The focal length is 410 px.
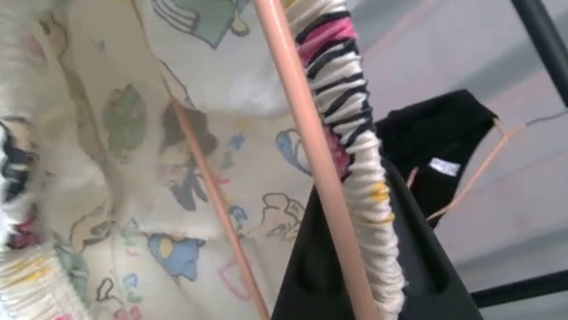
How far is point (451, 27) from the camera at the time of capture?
1.179 m

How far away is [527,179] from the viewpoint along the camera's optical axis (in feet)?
3.353

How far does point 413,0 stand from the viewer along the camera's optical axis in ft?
4.169

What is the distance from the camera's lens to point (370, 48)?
141.4 centimetres

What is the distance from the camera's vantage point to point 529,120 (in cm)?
101.6

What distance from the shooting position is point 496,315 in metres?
1.060

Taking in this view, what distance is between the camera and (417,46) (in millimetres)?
1277

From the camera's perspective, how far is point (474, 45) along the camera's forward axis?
1128 mm

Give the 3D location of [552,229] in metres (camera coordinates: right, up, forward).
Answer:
(0.672, -0.173, 0.961)

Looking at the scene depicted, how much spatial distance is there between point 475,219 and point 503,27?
1.746 ft

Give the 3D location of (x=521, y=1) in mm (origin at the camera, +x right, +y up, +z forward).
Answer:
(302, 202, 501)

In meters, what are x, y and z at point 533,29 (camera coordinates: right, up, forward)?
(0.306, 0.160, 0.481)

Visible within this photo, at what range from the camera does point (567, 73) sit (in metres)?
0.465
